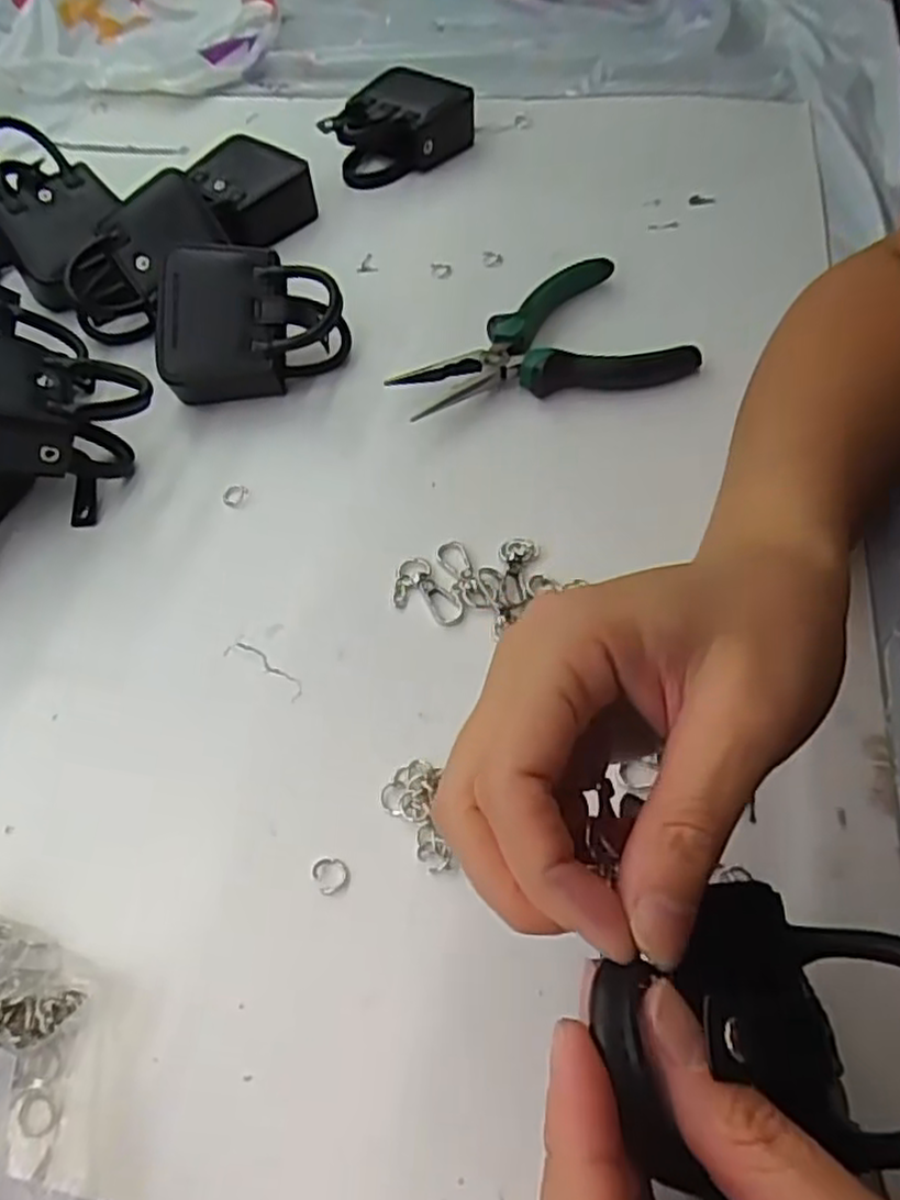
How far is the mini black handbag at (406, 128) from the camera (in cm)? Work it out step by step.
Opposite edges: (343, 161), (474, 96)
Real span parallel to the image plane ≈ 10.3 cm
Span in the image = √((474 - 343)² + (161 - 96)²) = 146 px
Focal length ≈ 790 px
Depth = focal length × real span / span in the image = 790 × 10.3 / 146 = 55.7 cm
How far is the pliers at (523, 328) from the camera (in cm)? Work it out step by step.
Opposite edges: (389, 386), (696, 346)
Real span parallel to the image plane ≈ 16.9 cm
Span in the image = √((696 - 389)² + (386 - 346)²) = 310 px
Depth = focal length × real span / span in the image = 790 × 16.9 / 310 = 43.1 cm
